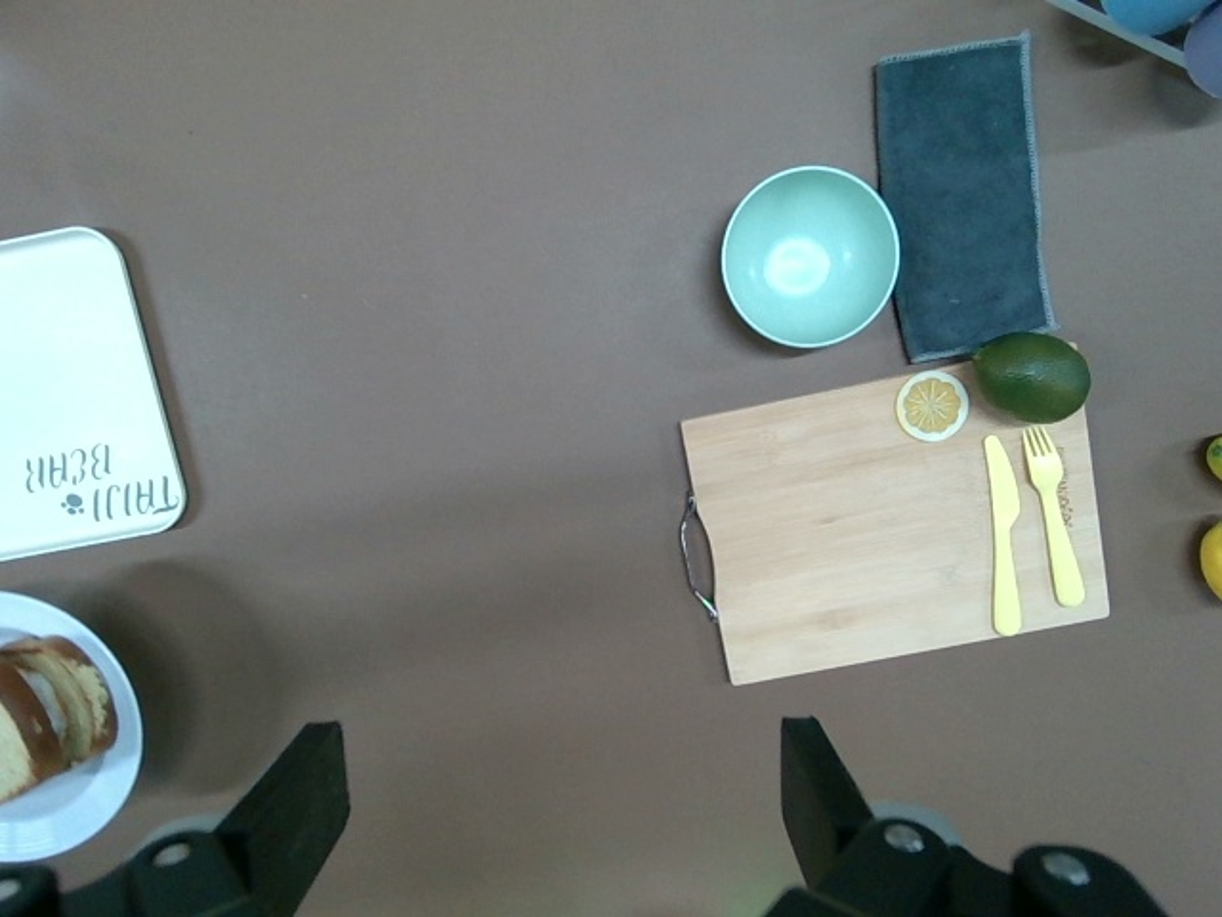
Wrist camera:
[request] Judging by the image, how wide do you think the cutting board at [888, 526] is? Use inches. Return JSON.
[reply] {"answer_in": 12.8}
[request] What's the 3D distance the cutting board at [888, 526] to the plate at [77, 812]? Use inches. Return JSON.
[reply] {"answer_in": 27.8}
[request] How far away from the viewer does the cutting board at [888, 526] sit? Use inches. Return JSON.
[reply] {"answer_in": 24.4}
